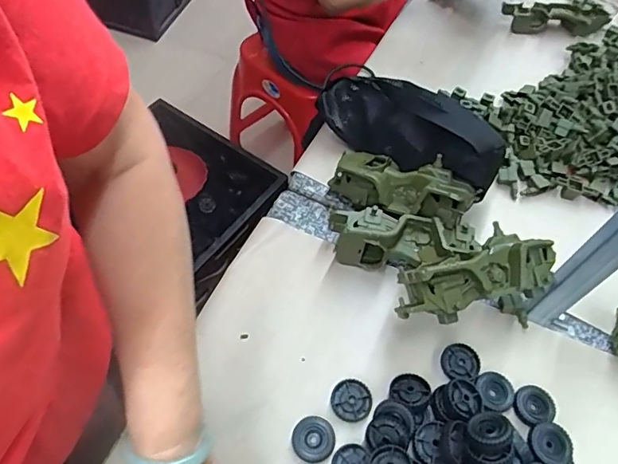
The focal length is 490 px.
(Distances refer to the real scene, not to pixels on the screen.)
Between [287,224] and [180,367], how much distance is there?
0.33 m

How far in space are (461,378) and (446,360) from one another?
0.03 meters

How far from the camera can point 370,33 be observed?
1088 millimetres

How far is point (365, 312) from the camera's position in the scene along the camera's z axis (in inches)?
23.75

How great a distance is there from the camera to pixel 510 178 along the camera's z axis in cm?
71.1

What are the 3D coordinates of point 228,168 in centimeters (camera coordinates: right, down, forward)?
(-21.1, -16.6, 128.5)

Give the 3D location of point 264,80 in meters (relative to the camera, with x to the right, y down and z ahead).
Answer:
(-0.113, -0.380, 1.235)

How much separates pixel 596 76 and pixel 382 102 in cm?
42.1

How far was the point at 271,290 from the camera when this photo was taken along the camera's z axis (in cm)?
61.2

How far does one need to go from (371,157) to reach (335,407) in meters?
0.33

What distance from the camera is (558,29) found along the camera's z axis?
930 millimetres

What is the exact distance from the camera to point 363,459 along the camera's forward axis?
19.82 inches

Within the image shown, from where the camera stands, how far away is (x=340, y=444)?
0.51 metres

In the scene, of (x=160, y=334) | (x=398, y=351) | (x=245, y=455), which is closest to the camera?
(x=160, y=334)

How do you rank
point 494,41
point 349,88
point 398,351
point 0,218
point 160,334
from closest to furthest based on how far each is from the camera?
point 0,218, point 160,334, point 398,351, point 349,88, point 494,41

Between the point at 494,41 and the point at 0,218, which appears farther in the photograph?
the point at 494,41

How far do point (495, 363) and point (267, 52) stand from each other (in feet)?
2.97

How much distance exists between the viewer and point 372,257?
2.027 ft

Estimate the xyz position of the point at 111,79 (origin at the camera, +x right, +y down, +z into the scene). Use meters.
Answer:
(-0.113, -0.087, 0.283)

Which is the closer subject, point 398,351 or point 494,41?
point 398,351

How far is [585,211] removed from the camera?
0.71m

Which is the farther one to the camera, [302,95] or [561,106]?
[302,95]

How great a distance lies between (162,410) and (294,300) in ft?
0.88
